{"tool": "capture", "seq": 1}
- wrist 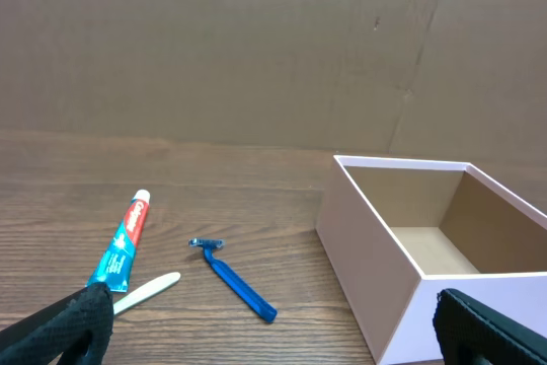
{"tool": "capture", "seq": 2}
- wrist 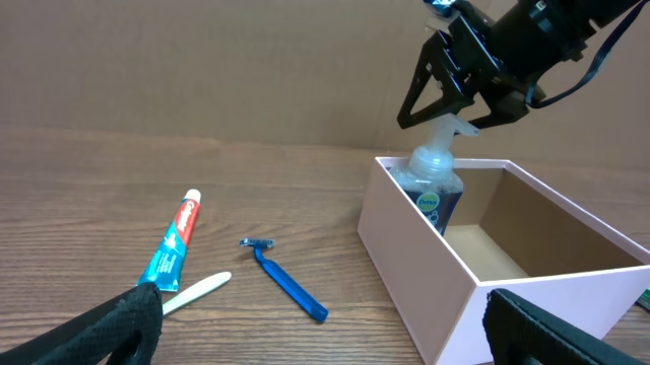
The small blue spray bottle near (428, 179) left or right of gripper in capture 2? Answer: right
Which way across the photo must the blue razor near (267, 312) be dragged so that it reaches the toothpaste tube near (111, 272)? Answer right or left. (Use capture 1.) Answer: left
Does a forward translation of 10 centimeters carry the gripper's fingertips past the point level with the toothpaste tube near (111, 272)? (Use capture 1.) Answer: nope
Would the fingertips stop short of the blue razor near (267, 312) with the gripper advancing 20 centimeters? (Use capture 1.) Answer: nope
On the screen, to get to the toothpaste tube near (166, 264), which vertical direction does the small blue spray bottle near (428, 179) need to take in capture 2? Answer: down
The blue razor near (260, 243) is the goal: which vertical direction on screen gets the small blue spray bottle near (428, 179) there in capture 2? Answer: down
